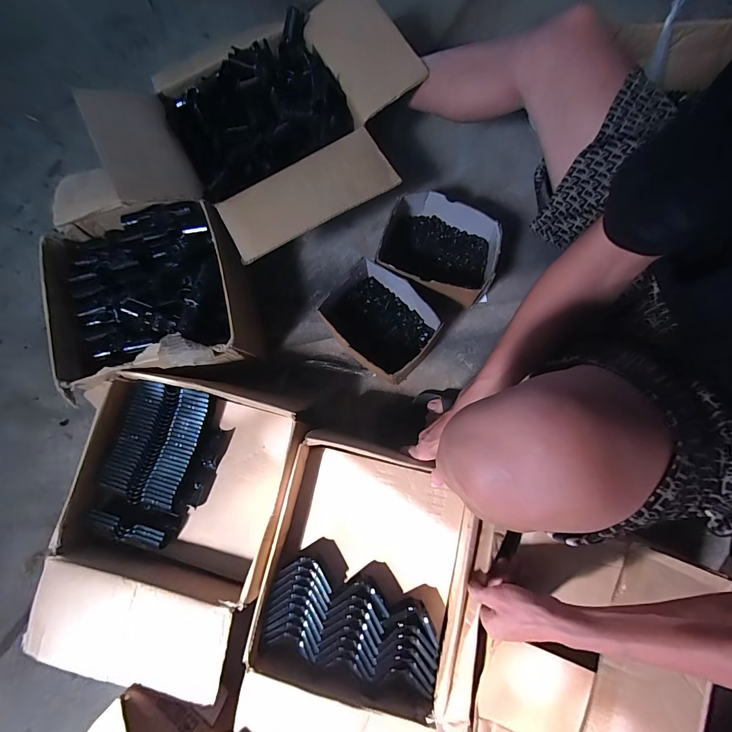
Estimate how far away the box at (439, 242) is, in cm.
68.6
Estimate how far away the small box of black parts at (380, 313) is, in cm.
67.2
